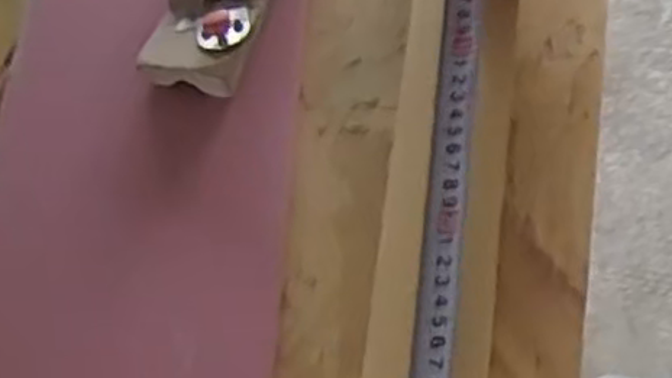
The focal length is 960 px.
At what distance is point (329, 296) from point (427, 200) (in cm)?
7.2

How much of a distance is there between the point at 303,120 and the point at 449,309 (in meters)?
0.15

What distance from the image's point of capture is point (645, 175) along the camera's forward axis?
4.485ft

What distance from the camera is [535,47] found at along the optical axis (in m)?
0.54

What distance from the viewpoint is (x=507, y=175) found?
510 millimetres

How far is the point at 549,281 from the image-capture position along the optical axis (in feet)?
1.58

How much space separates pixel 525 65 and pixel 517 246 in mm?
108

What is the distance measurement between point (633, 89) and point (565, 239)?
1.03 meters

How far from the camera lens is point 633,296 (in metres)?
1.30

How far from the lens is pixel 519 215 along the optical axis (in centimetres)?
50.0

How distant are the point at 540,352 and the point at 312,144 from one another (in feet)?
0.55

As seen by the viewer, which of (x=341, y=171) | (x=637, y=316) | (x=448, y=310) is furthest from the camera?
(x=637, y=316)

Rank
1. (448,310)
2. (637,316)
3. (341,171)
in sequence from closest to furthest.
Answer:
1. (448,310)
2. (341,171)
3. (637,316)

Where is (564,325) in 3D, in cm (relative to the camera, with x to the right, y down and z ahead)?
(11.4, 6.8, 47.3)

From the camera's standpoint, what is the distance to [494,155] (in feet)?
1.69

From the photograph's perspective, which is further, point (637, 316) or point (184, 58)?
point (637, 316)

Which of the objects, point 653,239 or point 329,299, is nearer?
point 329,299

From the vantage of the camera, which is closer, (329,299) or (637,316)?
(329,299)

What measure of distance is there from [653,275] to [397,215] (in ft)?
3.03

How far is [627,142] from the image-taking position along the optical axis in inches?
54.87

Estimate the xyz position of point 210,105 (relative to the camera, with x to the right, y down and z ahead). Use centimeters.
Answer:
(-7.1, -4.8, 55.3)

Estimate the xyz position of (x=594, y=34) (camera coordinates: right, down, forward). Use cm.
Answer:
(14.9, -8.9, 53.8)

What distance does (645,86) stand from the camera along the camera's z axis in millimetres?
1440
